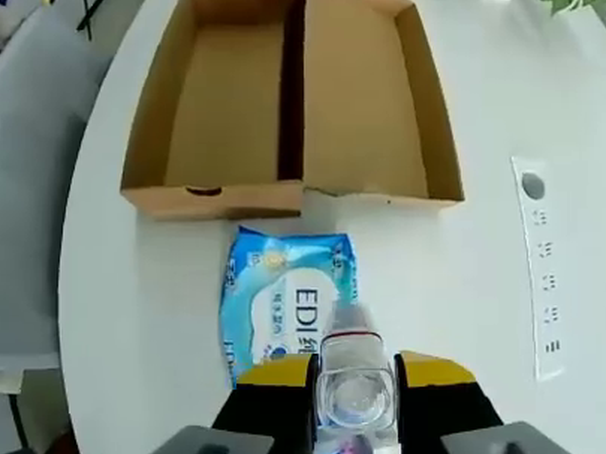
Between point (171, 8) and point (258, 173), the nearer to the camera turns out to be point (258, 173).
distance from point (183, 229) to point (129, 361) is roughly 6.1 inches
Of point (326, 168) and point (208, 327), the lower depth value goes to point (326, 168).
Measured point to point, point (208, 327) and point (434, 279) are 9.1 inches apart.
